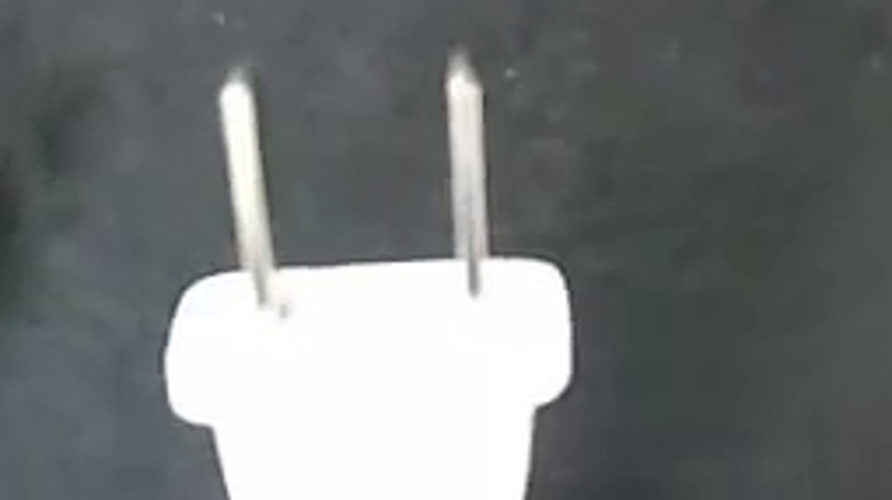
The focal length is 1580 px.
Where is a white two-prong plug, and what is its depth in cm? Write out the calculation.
Location: (369, 393)
Opposite edges: (166, 369), (529, 447)
Span in the image = sqrt((529 - 166)^2 + (447 - 369)^2) = 371 px
Real span ≈ 2.6 cm
Distance = focal length * real span / span in the image = 1580 * 2.6 / 371 = 11.1 cm
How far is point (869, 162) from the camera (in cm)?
13.7
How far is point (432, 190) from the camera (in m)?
0.14
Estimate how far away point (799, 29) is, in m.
0.13
